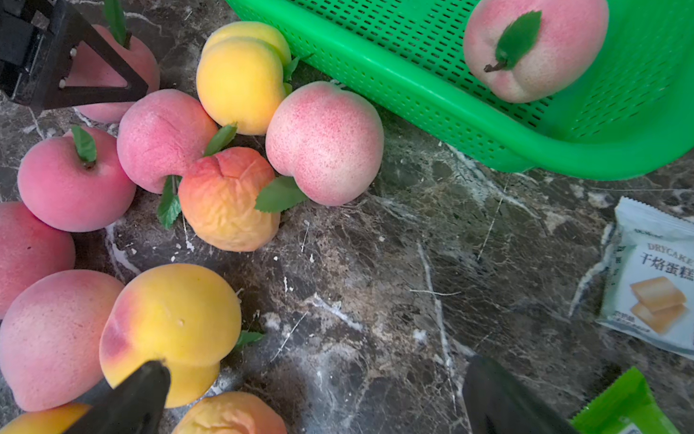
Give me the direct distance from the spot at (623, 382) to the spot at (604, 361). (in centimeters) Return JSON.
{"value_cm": 1.4}
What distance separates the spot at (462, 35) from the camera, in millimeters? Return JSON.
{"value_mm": 282}
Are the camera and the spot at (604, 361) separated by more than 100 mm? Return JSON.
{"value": true}
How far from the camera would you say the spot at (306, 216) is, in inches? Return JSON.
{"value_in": 10.3}
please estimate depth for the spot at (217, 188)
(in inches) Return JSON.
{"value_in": 7.8}
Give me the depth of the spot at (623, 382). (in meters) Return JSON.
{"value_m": 0.217}
